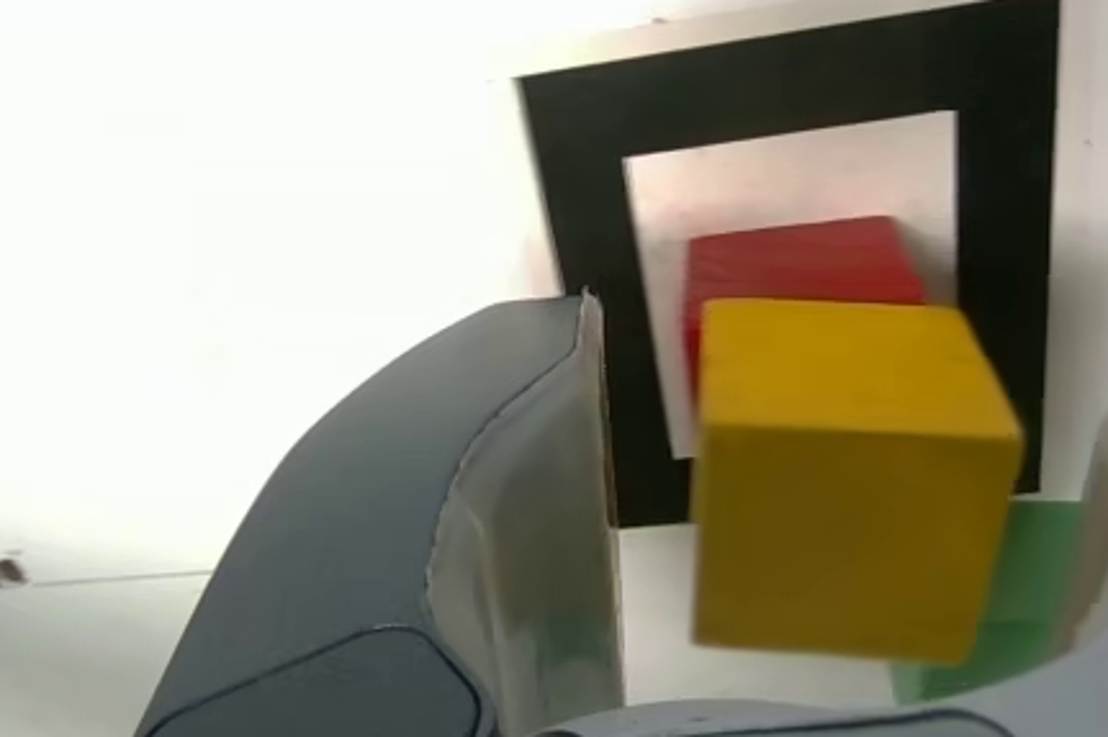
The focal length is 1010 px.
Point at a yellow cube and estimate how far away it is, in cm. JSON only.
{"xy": [862, 442], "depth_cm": 12.9}
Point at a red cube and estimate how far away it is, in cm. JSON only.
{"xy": [849, 258], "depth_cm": 18.1}
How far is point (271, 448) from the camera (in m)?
0.237
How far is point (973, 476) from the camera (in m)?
0.129
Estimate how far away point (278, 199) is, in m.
0.205
